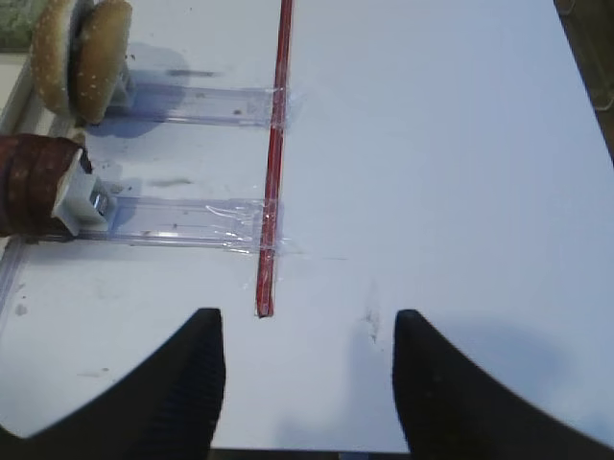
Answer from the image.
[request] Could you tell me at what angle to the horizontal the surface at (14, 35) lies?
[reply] 71°
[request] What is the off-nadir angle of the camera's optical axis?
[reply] 27°
